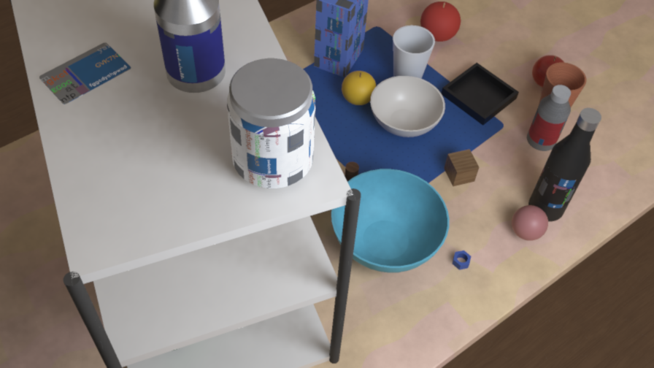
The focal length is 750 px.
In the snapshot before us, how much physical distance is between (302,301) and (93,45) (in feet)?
1.265

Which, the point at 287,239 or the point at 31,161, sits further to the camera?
the point at 31,161

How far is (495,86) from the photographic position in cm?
141.7

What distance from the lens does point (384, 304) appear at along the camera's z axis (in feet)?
3.757

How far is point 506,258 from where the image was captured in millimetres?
1202

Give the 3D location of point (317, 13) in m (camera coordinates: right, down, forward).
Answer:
(-0.017, -0.299, 1.325)

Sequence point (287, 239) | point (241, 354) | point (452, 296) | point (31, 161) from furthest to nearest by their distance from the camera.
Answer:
point (31, 161) > point (452, 296) > point (241, 354) > point (287, 239)

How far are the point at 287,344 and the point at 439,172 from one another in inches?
16.18

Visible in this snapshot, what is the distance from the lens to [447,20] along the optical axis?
1431mm

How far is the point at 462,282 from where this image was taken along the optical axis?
1.172 m

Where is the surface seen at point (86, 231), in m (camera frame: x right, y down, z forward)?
(-0.229, 0.046, 0.718)

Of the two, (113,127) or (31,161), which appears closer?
(113,127)

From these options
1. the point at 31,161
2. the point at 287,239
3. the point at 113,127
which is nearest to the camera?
the point at 113,127

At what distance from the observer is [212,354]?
1071 millimetres

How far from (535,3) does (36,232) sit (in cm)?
106.7

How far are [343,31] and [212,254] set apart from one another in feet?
1.826

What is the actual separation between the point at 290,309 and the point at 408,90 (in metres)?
0.595

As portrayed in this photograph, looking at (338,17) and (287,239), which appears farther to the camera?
(338,17)

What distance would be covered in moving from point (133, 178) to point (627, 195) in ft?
2.892

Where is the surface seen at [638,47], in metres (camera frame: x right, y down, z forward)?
(0.620, -0.272, 1.501)

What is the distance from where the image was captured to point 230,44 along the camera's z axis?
2.866 ft

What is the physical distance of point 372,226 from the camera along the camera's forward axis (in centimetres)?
122.1

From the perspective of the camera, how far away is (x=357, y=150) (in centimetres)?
131.7
